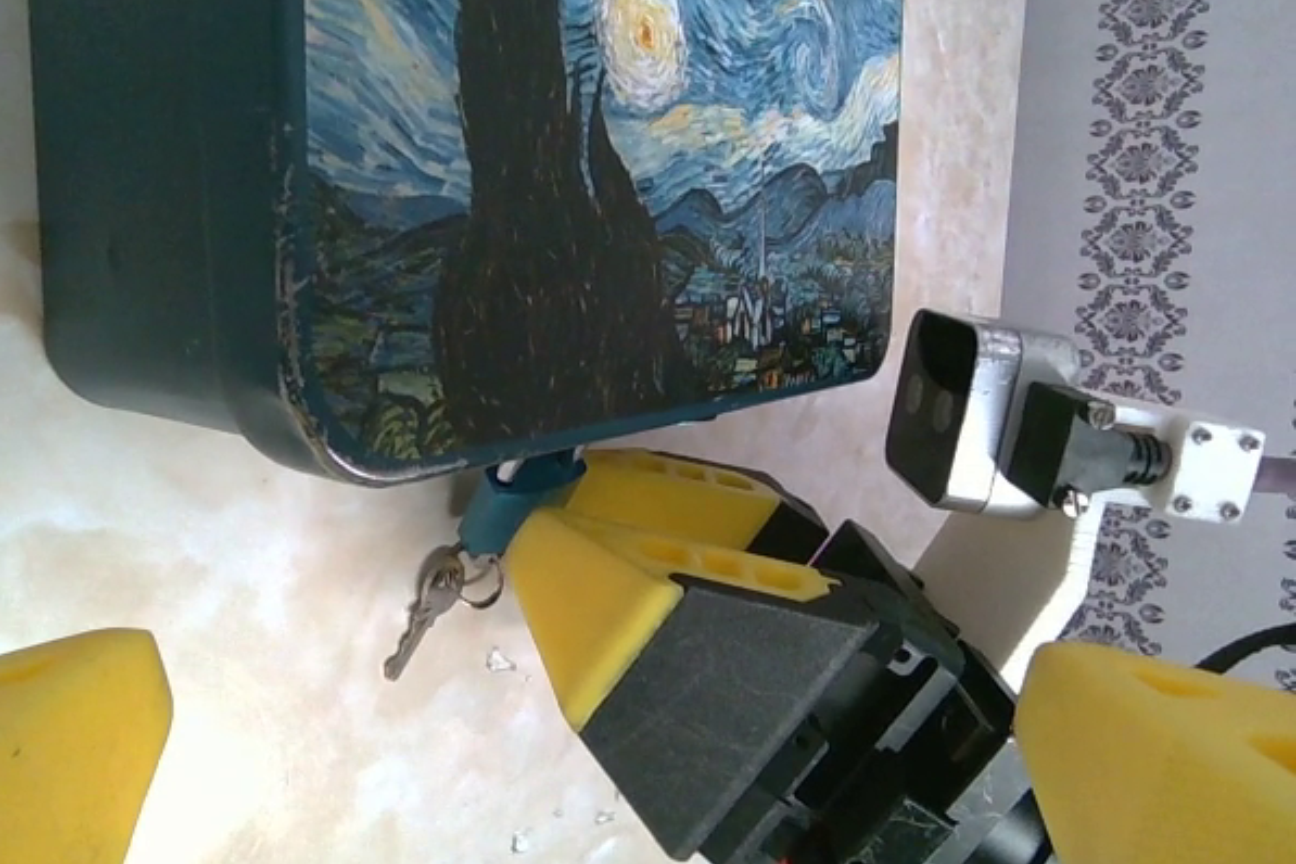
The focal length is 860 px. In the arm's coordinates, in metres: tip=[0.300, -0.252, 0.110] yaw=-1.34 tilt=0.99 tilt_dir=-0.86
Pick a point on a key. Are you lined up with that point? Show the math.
Key: pixel (420, 615)
Going straight down, the gripper lands at: (157, 540)
Offset right in the image ≈ 0.060 m
Offset up in the image ≈ -0.029 m
Image right, in the arm's axes = (cos(yaw), sin(yaw)) = (cos(-1.34), sin(-1.34)) = (0.229, -0.973)
Image up, in the arm's axes = (-sin(yaw), cos(yaw)) = (0.973, 0.229)
Move = offset right × image right + offset up × image up = 0.060 × (0.229, -0.973) + (-0.029) × (0.973, 0.229) = (-0.014, -0.065) m
Target = tip + move = (0.300, -0.252) + (-0.014, -0.065) = (0.286, -0.317) m
Distance to move = √((-0.014)² + (-0.065)²) = 0.066 m
Lined up (within 0.02 m)? 0.066 ≥ 0.02, so no
